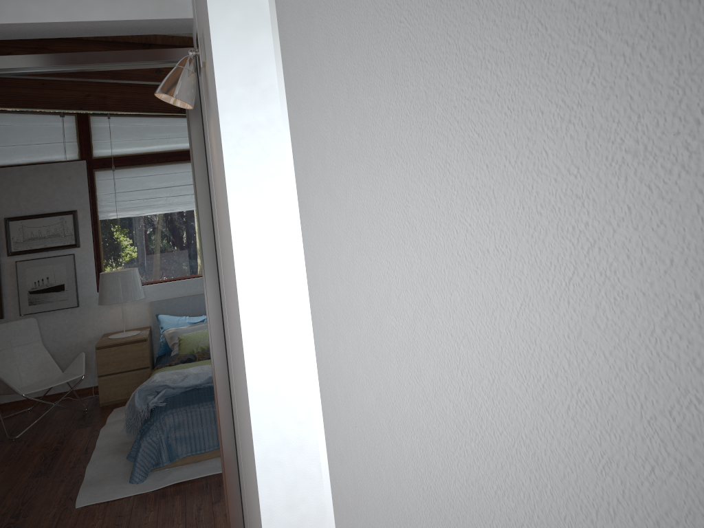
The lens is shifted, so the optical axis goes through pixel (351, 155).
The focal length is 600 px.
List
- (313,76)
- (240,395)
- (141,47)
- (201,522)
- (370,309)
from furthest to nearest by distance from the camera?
(141,47)
(201,522)
(240,395)
(313,76)
(370,309)

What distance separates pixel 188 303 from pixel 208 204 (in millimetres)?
4071

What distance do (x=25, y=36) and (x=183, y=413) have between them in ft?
8.32

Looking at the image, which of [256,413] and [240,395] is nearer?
[256,413]

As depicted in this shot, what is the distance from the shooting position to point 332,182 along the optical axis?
462 mm

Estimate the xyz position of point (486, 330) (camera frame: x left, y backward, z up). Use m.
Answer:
(-0.05, -0.24, -0.07)

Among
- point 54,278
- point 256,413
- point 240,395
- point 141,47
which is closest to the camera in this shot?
point 256,413

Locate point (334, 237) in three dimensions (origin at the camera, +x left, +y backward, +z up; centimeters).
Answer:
(1, -47, -6)

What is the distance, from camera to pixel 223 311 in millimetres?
2167

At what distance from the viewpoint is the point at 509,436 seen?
0.23 meters

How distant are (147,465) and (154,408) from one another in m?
0.48

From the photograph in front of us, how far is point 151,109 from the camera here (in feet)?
20.5

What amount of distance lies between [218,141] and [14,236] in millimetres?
4948

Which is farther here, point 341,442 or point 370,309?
point 341,442

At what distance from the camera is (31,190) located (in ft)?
18.7

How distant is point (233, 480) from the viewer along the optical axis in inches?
83.8

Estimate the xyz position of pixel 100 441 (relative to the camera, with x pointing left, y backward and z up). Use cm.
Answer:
(175, -418, -199)

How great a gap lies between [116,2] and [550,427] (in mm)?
2261

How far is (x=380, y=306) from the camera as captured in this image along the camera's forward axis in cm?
37

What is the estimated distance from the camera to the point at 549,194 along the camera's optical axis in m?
0.19

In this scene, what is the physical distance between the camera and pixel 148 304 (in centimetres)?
586

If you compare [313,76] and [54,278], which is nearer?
[313,76]

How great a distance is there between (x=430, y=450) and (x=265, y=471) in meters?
1.29
